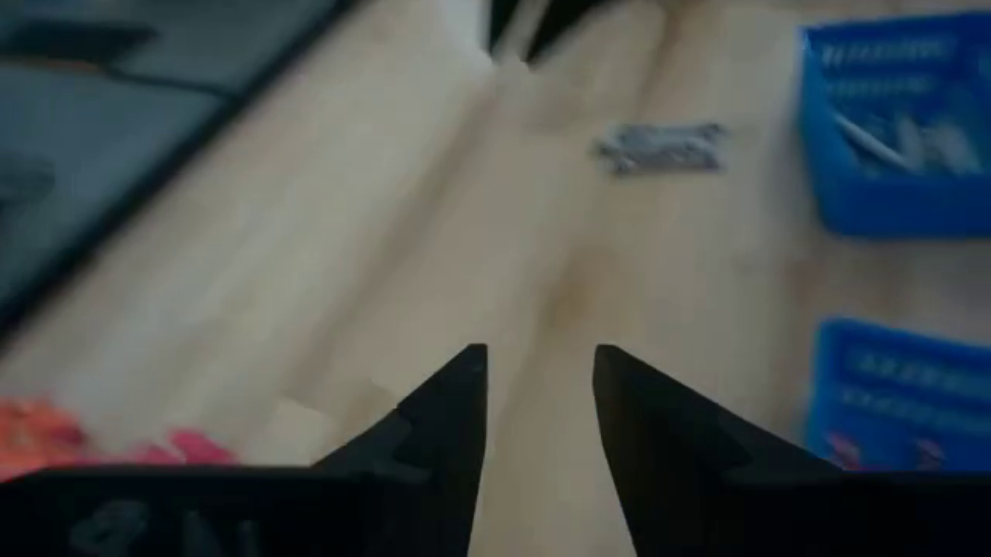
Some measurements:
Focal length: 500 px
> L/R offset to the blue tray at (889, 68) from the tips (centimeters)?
25.8cm to the right.
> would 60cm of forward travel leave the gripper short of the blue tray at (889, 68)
No.
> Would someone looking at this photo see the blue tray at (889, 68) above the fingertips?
Yes.
